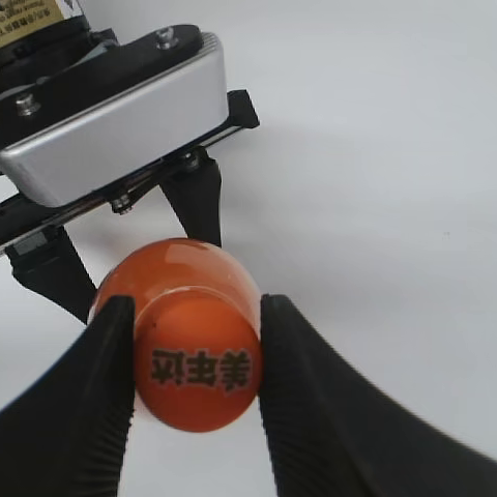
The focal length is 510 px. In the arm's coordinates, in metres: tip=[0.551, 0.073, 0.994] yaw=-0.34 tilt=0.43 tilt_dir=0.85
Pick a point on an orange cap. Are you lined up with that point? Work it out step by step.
Orange cap: at (199, 364)
Going straight down, the gripper lands at: (199, 336)
Gap right in the image ≈ -0.003 m
Gap up in the image ≈ -0.003 m
Image right, in the arm's axes = (cos(yaw), sin(yaw)) = (cos(-0.34), sin(-0.34)) = (0.943, -0.333)
Image up, in the arm's axes = (-sin(yaw), cos(yaw)) = (0.333, 0.943)
Move = gap right × image right + gap up × image up = -0.003 × (0.943, -0.333) + (-0.003) × (0.333, 0.943) = (-0.004, -0.002) m
New position = tip + move = (0.551, 0.073) + (-0.004, -0.002) = (0.547, 0.071) m
Distance to move = √((-0.004)² + (-0.002)²) = 0.004 m
Lined up (within 0.02 m)? 0.004 < 0.02, so yes
